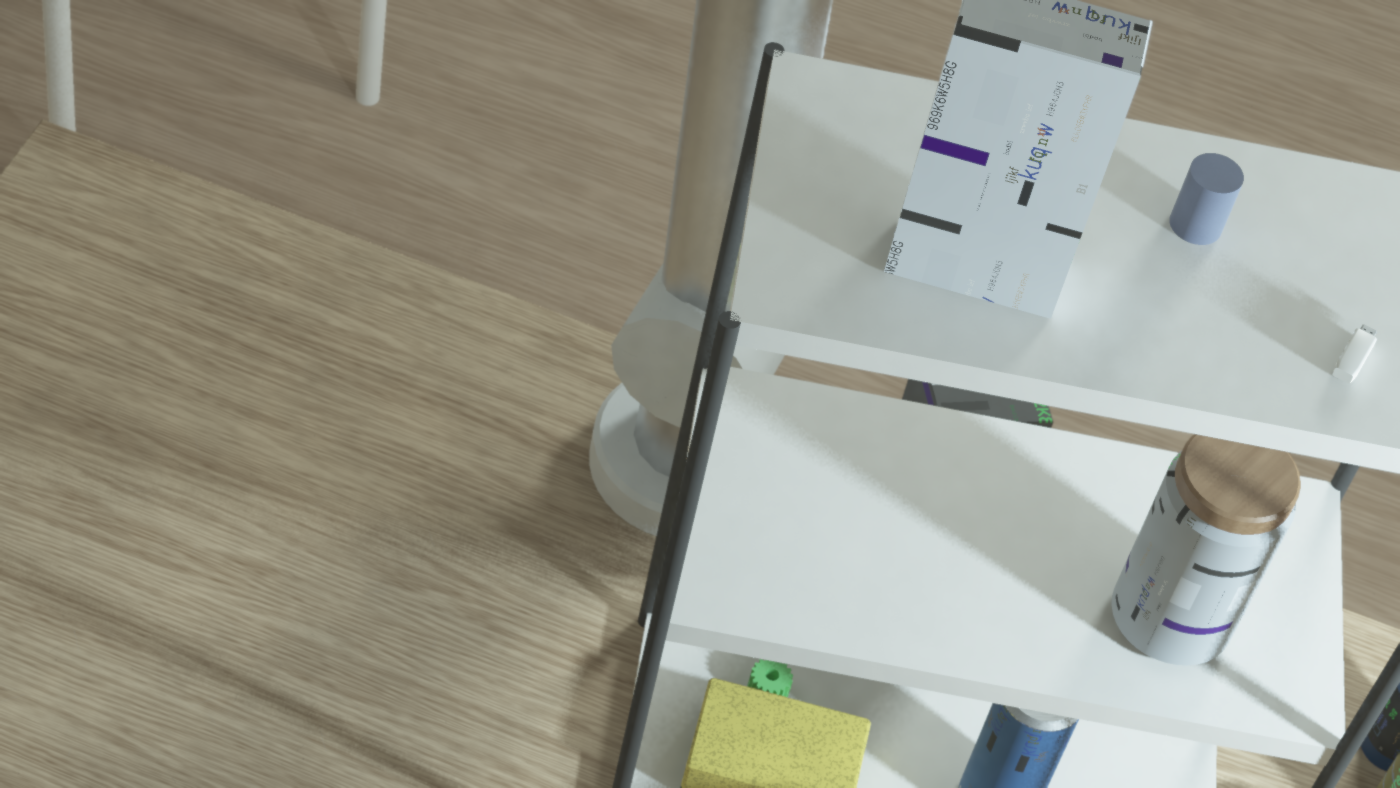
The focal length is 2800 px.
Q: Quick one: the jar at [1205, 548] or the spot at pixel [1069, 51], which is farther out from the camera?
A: the jar at [1205, 548]
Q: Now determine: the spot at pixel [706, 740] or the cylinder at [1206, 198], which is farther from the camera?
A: the spot at pixel [706, 740]
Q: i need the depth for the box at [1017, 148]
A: 1.31m
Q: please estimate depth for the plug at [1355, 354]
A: 1.39m
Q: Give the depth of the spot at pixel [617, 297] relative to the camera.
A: 3.20m
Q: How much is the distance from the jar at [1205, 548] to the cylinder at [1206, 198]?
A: 0.20m
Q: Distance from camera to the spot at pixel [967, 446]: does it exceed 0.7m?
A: yes
